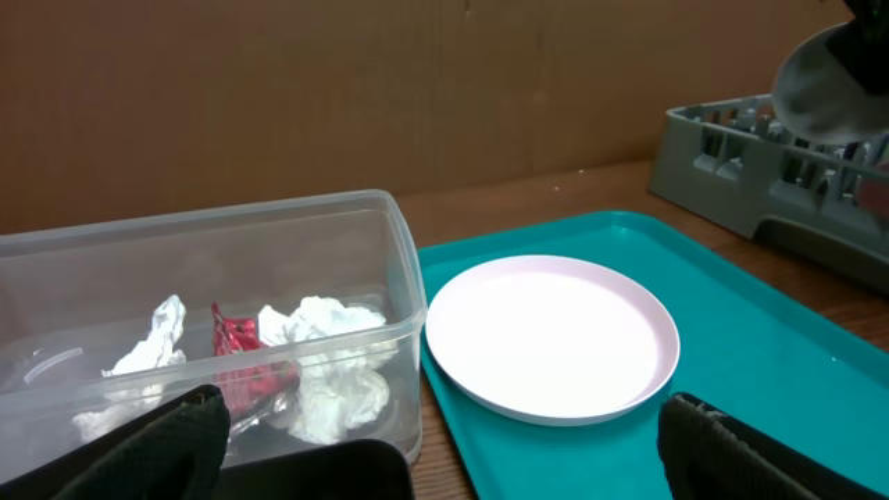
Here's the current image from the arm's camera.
Report the distance the teal tray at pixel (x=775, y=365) lies ahead of the fingertips along the gripper's heading.
Around 18.5 cm to go.
Would the gripper have to move left or right to meet the teal tray?
Should be right.
